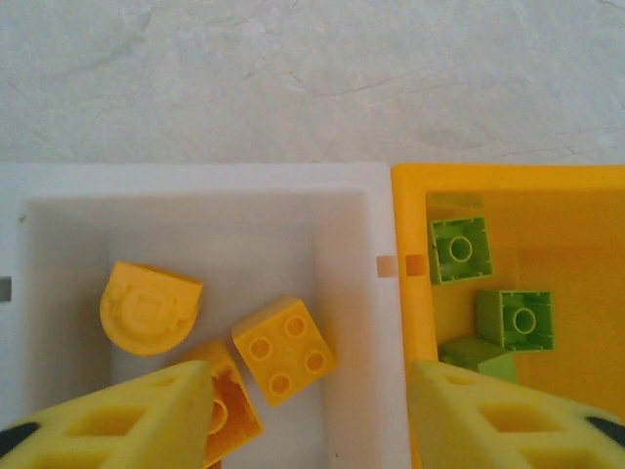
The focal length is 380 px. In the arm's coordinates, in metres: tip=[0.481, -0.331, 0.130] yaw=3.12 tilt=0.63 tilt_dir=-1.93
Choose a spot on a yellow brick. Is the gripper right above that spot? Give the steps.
Yellow brick: pixel (280, 344)
Spot straight below the gripper: (273, 345)
Offset right in the image ≈ 0.003 m
Offset up in the image ≈ 0.000 m
Image right, in the arm's axes = (cos(yaw), sin(yaw)) = (cos(3.12), sin(3.12)) = (-1.000, 0.022)
Image up, in the arm's axes = (-sin(yaw), cos(yaw)) = (-0.022, -1.000)
Move = offset right × image right + offset up × image up = 0.003 × (-1.000, 0.022) + 0.000 × (-0.022, -1.000) = (-0.003, 0.000) m
New position = tip + move = (0.481, -0.331) + (-0.003, 0.000) = (0.478, -0.331) m
Length of the move = √((-0.003)² + 0.000²) = 0.003 m
Lined up (within 0.02 m)? 0.003 < 0.02, so yes
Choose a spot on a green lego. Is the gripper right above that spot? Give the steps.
Green lego: pixel (515, 318)
Spot straight below the gripper: (273, 345)
Offset right in the image ≈ 0.124 m
Offset up in the image ≈ 0.007 m
Image right, in the arm's axes = (cos(yaw), sin(yaw)) = (cos(3.12), sin(3.12)) = (-1.000, 0.022)
Image up, in the arm's axes = (-sin(yaw), cos(yaw)) = (-0.022, -1.000)
Move = offset right × image right + offset up × image up = 0.124 × (-1.000, 0.022) + 0.007 × (-0.022, -1.000) = (-0.124, -0.004) m
New position = tip + move = (0.481, -0.331) + (-0.124, -0.004) = (0.357, -0.335) m
Length of the move = √((-0.124)² + (-0.004)²) = 0.124 m
Lined up (within 0.02 m)? 0.124 ≥ 0.02, so no
